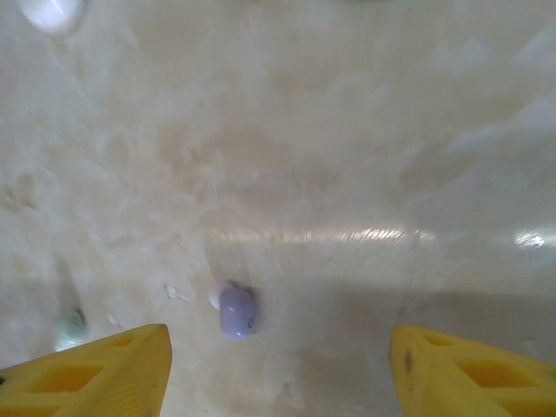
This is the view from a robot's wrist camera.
Question: Tell me which of the spot at pixel (175, 19) and the spot at pixel (296, 338) is more distant from the lens. Return JSON.
Answer: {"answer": "spot at pixel (175, 19)"}

Question: Find the distance between the spot at pixel (240, 327) and the spot at pixel (63, 152). Report lengths in cm. Return JSON.
Answer: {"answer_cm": 17.3}

Question: Give me the range from the camera to the spot at pixel (63, 152). Report lengths in cm. Return JSON.
Answer: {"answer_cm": 22.5}

Question: Could you check if the spot at pixel (307, 193) is closer to the camera than 35 cm? Return JSON.
Answer: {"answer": true}

Question: Find the real distance, not the image one, between the spot at pixel (33, 139) and the spot at pixel (296, 338). Report lengths in cm. Return JSON.
Answer: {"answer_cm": 23.2}

Question: From where this photo was taken, how far away is the spot at pixel (437, 240) (cm)? Return JSON.
Answer: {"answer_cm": 12.2}

